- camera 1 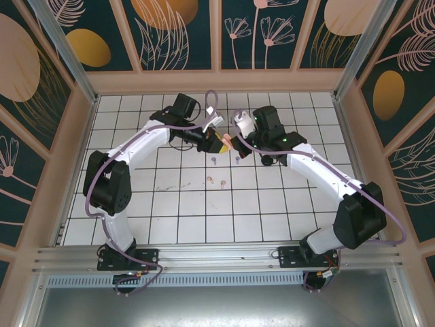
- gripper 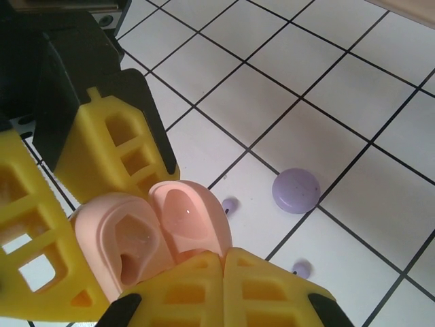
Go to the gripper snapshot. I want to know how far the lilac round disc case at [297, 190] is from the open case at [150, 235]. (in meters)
0.221 metres

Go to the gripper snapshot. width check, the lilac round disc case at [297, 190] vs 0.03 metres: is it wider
Yes

